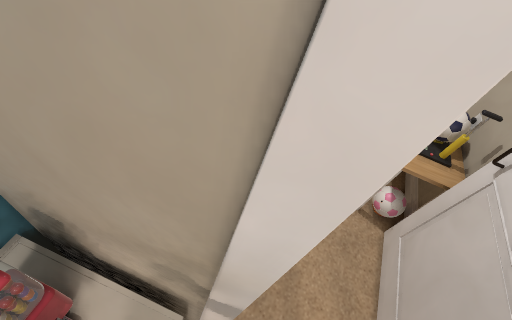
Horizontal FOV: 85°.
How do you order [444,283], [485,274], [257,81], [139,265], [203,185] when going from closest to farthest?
[257,81] < [203,185] < [139,265] < [485,274] < [444,283]

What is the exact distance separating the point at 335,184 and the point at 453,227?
144.9 cm

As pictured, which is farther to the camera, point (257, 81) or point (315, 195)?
point (315, 195)

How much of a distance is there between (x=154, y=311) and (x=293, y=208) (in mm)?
693

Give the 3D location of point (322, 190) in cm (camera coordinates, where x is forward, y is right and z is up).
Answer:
(19.3, 4.6, -2.1)

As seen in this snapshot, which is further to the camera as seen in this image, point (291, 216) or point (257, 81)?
point (291, 216)

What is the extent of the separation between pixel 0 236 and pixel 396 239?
1.861 meters

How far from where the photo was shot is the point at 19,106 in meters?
0.305

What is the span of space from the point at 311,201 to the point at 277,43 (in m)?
0.114

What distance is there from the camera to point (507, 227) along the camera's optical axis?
1.041m

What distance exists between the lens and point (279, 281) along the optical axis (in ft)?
5.227

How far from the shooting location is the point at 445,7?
97 mm

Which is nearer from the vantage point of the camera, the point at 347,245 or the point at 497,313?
the point at 497,313

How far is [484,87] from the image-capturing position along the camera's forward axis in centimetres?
11.0

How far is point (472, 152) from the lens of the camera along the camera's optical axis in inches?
65.43

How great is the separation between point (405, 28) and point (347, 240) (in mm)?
1907

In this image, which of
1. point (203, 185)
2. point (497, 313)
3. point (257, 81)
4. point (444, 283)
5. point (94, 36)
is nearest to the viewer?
point (257, 81)

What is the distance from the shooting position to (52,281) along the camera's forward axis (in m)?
0.726

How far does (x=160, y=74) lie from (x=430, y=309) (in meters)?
1.501

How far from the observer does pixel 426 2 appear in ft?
0.321

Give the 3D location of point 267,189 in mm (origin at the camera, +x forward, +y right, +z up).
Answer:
(216, 9, -23)

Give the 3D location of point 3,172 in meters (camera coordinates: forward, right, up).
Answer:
(0.522, -0.471, -0.023)

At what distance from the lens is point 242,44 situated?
0.154 metres
